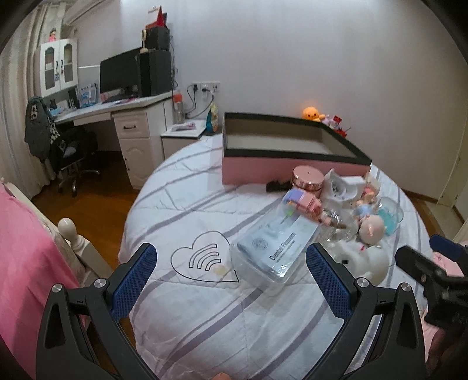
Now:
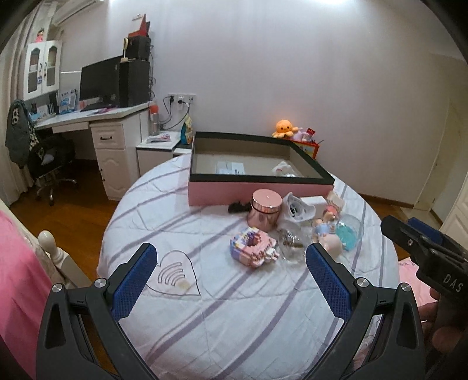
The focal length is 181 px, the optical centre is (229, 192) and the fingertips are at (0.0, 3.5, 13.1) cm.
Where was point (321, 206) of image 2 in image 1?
[361, 186]
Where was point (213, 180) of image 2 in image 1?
[250, 156]
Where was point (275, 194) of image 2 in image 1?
[316, 171]
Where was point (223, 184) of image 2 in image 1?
[260, 161]
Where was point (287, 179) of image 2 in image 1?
[326, 157]
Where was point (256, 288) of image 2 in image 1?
[301, 274]
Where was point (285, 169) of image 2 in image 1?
[320, 149]
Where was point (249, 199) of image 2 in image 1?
[288, 176]
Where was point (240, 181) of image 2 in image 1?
[278, 157]
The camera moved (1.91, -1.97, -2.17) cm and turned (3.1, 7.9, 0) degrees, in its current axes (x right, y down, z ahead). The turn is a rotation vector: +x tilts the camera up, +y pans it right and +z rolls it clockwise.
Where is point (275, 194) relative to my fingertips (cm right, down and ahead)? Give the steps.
Match in image 1: (316, 171)
Lens distortion: too large to triangulate
Depth: about 26.7 cm
Right of the camera = (x - centre x) * depth / focal length = (275 - 229) * 26.7 / 181 = 6.8 cm
Down from the camera = (y - centre y) * depth / focal length = (194 - 192) * 26.7 / 181 = 0.3 cm
From the fingertips = (right, down, depth) - fingertips = (6.8, 0.3, 26.7) - (0.0, 3.5, 13.1) = (6.8, -3.2, 13.6) cm
If I closed now, would that point be between the fingertips? no
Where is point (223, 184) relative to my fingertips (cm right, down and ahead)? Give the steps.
Match in image 1: (260, 161)
Lens distortion: too large to triangulate
Depth: about 28.6 cm
Right of the camera = (x - centre x) * depth / focal length = (223 - 229) * 28.6 / 181 = -0.9 cm
Down from the camera = (y - centre y) * depth / focal length = (184 - 192) * 28.6 / 181 = -1.3 cm
From the fingertips = (right, down, depth) - fingertips = (-0.9, -1.3, 28.6) - (0.0, 3.5, 13.1) = (-0.9, -4.8, 15.5) cm
If I closed now, would that point be between the fingertips? no
